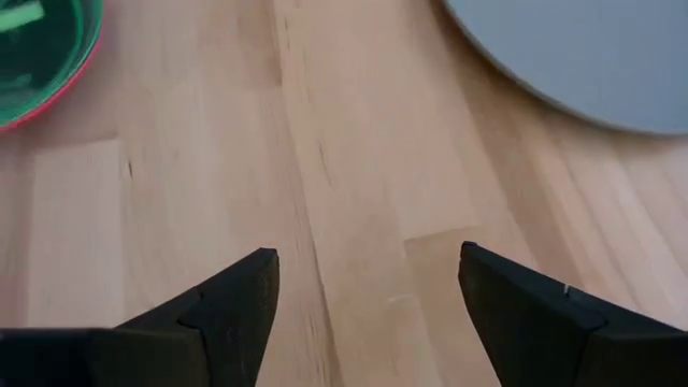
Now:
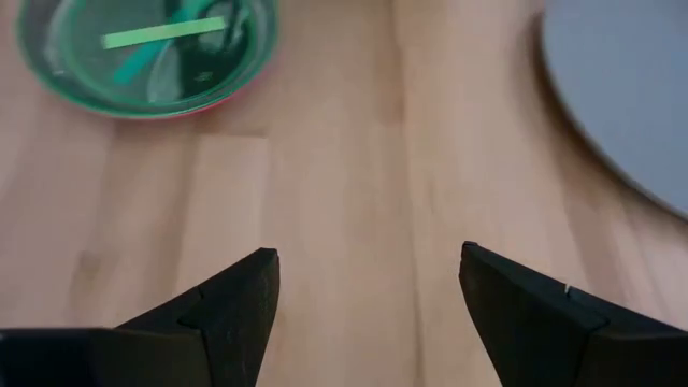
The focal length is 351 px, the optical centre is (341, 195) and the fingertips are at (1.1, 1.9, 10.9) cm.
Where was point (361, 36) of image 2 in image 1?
out of view
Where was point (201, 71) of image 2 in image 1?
[17, 75]
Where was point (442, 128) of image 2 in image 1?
[328, 82]
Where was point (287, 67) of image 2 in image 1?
[131, 47]
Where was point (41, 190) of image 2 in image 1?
out of view
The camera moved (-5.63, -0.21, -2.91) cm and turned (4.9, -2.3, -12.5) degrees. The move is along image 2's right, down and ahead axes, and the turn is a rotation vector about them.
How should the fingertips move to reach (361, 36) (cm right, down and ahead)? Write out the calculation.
Match in image 1: out of view, so can't triangulate
Depth ~ 26.3 cm
Right of the camera = (x - centre x) * depth / focal length = (361 - 341) * 26.3 / 351 = 1.5 cm
Down from the camera = (y - centre y) * depth / focal length = (36 - 195) * 26.3 / 351 = -11.9 cm
From the fingertips = (right, down, depth) - fingertips = (1.5, -11.9, 26.3) - (1.1, 1.9, 10.9) = (0.4, -13.8, 15.4) cm
Would the fingertips close on that exact spot? no
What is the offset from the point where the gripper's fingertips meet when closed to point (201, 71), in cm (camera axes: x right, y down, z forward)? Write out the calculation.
Match in image 1: (17, 75)
Lens distortion: small
With the camera's turn undone = (17, 75) rotated by (-4.9, 2.3, 12.5) degrees = (80, 50)
Shift in x = 80 - 201 = -121 px
Pixels from centre = 80 - 341 = -261 px
Depth = (focal length * move right - pixels from centre * move ahead) / shift = (351 * (-5.63) - (-261) * (-2.91)) / (-121) = (-1976.13 - 759.51) / (-121) = -2735.64 / (-121) = 22.6 cm
Right of the camera = (x - centre x) * depth / focal length = (201 - 341) * 22.6 / 351 = -9.0 cm
Down from the camera = (y - centre y) * depth / focal length = (71 - 195) * 22.6 / 351 = -8.0 cm
From the fingertips = (right, down, depth) - fingertips = (-9.0, -8.0, 22.6) - (1.1, 1.9, 10.9) = (-10.1, -9.9, 11.7) cm
Would the fingertips close on that exact spot? no
